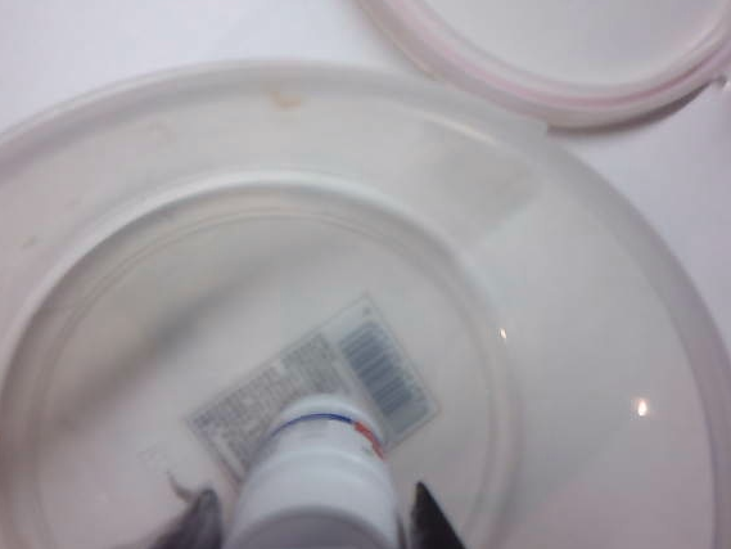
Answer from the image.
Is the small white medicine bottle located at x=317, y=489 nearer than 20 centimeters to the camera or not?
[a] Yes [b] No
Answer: [a]
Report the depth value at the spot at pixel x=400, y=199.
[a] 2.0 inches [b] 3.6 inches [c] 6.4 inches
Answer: [c]
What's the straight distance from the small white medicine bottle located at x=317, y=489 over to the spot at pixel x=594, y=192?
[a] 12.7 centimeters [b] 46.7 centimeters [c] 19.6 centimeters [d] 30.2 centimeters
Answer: [a]
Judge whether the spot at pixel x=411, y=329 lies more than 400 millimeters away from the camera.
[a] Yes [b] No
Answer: [b]
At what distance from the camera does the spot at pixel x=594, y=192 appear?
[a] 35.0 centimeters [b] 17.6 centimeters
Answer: [b]
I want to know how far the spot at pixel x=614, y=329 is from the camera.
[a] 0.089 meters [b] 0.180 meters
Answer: [b]
